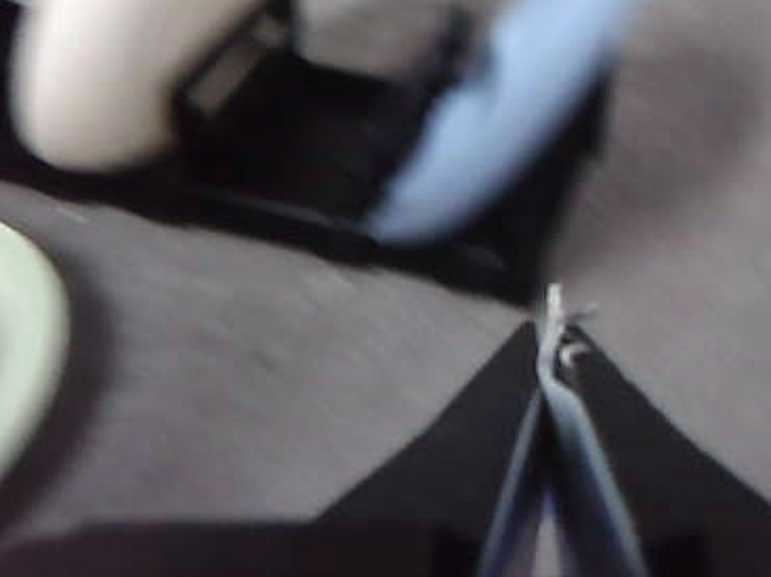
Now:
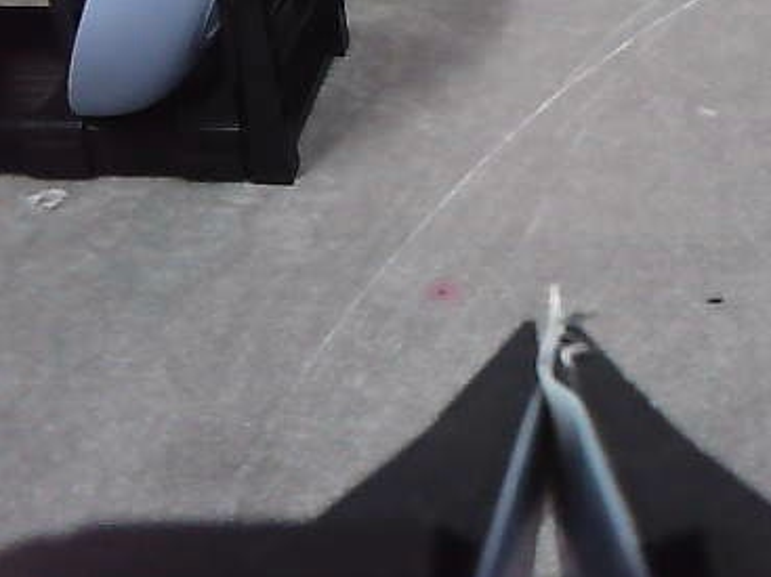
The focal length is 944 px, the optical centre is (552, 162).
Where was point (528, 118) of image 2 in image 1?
[761, 278]
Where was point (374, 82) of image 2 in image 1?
[622, 201]
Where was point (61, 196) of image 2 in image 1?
[349, 291]
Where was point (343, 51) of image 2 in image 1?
[597, 158]
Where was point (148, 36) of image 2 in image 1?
[446, 218]
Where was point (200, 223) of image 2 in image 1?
[456, 345]
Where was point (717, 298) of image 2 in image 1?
out of view
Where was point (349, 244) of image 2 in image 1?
hidden
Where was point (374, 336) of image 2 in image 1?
hidden
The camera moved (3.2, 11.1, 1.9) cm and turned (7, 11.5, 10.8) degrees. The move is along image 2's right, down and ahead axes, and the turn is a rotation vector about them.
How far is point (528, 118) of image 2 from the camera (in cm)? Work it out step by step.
In image 1: (761, 278)
Lens distortion: small
With the camera's turn undone = (761, 278) rotated by (-7, -11.5, -10.8) degrees = (600, 369)
Disparity in y = 369 − 118 = 251 px
Pixels from centre = 369 − 162 = 207 px
Depth = (focal length × move down − pixels from centre × move ahead) / disparity = (944 × 11.1 − 207 × 1.9) / 251 = (10478.4 − 393.3) / 251 = 10085.1 / 251 = 40.2 cm
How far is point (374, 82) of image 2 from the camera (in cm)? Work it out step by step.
In image 1: (622, 201)
Lens distortion: small
With the camera's turn undone = (622, 201) rotated by (-7, -11.5, -10.8) degrees = (450, 322)
Disparity in y = 322 − 82 = 240 px
Pixels from centre = 322 − 162 = 160 px
Depth = (focal length × move down − pixels from centre × move ahead) / disparity = (944 × 11.1 − 160 × 1.9) / 240 = (10478.4 − 304) / 240 = 10174.4 / 240 = 42.4 cm
